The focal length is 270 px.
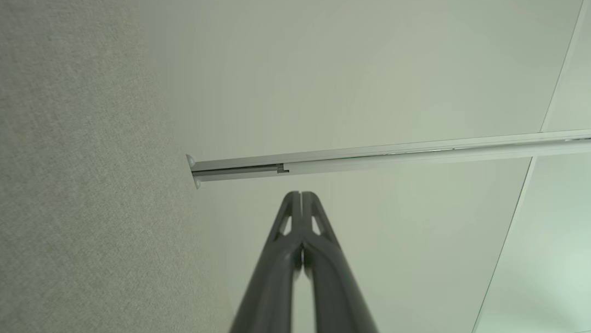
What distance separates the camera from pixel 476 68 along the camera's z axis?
674 mm

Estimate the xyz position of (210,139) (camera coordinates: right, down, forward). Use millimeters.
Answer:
(-226, -72, 734)

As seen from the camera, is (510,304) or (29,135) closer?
(29,135)

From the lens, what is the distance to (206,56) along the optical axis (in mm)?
642

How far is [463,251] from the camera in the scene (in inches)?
35.97

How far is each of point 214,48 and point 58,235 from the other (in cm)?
56.5

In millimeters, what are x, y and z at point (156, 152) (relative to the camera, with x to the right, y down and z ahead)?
(-158, -16, 310)

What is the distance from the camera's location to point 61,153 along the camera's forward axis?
17.8 cm

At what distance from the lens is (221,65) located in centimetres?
65.1

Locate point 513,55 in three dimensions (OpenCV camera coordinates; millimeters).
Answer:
(565, -288, 661)

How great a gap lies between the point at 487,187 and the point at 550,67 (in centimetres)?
37.0

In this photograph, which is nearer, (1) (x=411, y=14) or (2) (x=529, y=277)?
(1) (x=411, y=14)

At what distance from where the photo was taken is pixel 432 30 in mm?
634

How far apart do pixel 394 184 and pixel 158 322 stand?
71.4 centimetres

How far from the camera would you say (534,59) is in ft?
2.183

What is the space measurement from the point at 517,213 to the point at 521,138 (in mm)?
269

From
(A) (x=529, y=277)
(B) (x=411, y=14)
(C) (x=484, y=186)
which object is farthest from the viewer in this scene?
(A) (x=529, y=277)

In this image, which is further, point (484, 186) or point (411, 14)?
point (484, 186)

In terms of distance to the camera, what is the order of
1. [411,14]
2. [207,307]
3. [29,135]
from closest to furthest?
[29,135] < [207,307] < [411,14]

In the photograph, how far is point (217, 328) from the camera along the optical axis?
1.366 ft

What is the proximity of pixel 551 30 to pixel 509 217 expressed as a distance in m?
0.573

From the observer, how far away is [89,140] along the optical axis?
0.206 meters

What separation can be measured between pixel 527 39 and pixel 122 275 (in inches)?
37.09
